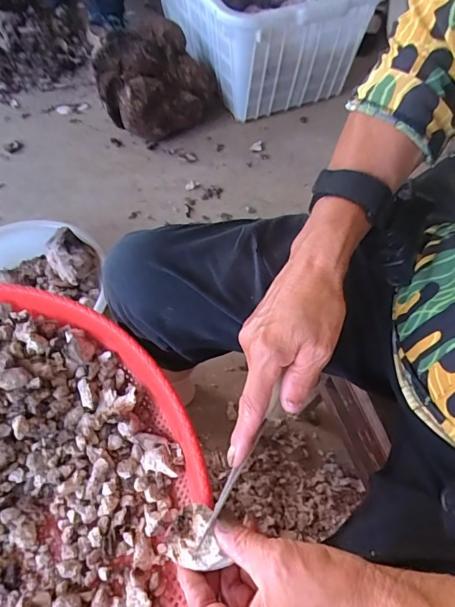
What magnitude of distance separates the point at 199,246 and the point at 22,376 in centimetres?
20.5

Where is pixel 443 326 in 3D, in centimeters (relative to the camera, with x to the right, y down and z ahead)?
(16.2, 1.8, 31.2)

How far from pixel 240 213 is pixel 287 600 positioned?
80.7 cm

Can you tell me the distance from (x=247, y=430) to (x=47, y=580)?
22.9cm

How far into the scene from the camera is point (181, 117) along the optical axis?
3.315 feet

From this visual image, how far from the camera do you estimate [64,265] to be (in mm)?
741

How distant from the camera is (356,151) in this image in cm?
30.3

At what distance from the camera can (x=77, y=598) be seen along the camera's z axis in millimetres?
334

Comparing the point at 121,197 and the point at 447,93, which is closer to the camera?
the point at 447,93

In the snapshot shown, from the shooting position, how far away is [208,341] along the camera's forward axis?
388 mm

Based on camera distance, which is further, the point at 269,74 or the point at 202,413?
the point at 269,74

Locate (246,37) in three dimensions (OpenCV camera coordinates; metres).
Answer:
(0.040, -0.563, 0.877)

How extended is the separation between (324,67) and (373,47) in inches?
13.30

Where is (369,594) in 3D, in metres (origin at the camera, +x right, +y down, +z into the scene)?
(0.078, 0.158, 0.226)

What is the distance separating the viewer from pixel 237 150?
1.045 m

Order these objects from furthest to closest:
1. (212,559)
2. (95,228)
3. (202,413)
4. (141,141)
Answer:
1. (141,141)
2. (95,228)
3. (202,413)
4. (212,559)

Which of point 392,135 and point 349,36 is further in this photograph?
point 349,36

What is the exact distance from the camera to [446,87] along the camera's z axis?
0.288 meters

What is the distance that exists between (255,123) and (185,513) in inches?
40.13

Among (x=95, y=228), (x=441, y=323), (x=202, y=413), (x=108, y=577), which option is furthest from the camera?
(x=95, y=228)

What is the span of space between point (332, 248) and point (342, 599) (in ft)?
0.683

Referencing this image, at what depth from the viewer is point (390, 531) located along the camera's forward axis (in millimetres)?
313

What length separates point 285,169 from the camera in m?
1.008
